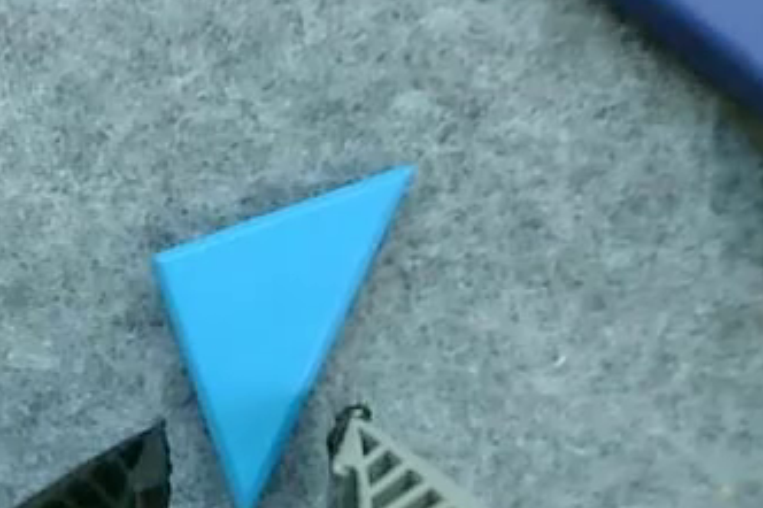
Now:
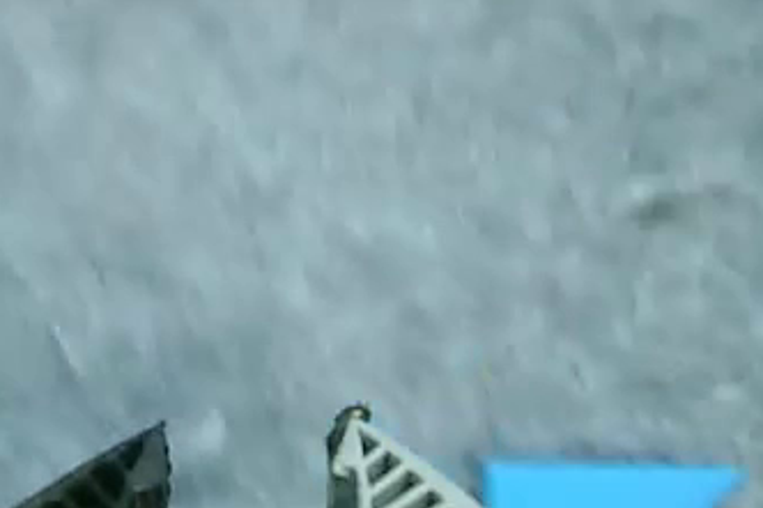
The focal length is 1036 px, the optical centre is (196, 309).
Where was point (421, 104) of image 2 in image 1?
out of view
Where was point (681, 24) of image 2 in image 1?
out of view
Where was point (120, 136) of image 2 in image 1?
out of view
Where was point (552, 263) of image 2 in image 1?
out of view
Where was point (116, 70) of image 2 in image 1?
out of view
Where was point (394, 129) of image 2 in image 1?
out of view
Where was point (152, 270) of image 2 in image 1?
out of view
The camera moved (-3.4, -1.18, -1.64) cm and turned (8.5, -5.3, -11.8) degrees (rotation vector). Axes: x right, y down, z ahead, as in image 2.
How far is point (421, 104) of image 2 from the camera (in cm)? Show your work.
In image 1: out of view, so can't triangulate
Depth by eye ≈ 17.2 cm
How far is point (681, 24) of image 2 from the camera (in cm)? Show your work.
In image 1: out of view, so can't triangulate
Depth by eye ≈ 16.7 cm
